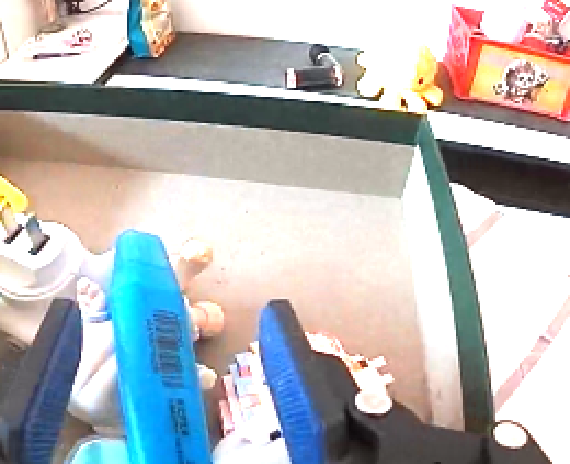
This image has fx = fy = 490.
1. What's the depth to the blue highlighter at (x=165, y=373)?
13.6 cm
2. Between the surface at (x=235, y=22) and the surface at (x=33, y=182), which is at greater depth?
The surface at (x=235, y=22)
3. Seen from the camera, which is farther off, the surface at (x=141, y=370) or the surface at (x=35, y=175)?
The surface at (x=35, y=175)
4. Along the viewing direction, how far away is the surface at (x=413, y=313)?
22.1 cm
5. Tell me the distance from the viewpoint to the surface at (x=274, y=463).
11.5 cm
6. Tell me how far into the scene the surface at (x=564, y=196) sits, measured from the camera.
100.7 cm
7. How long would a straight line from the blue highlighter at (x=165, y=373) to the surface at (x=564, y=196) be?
112.4 cm
